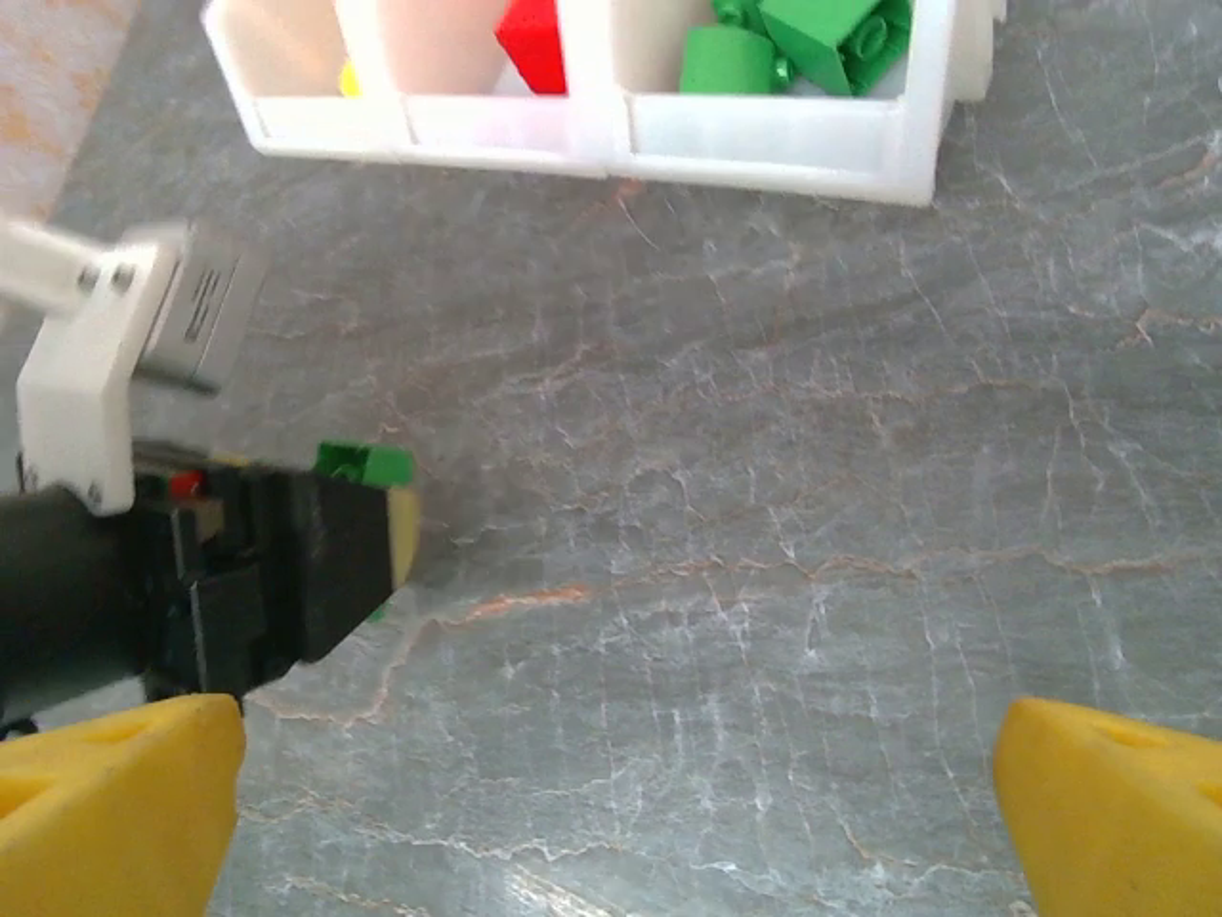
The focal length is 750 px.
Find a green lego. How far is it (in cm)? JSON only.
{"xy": [728, 62], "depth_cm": 26.6}
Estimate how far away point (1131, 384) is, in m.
0.206
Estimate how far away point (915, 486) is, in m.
0.226
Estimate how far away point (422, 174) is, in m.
0.380
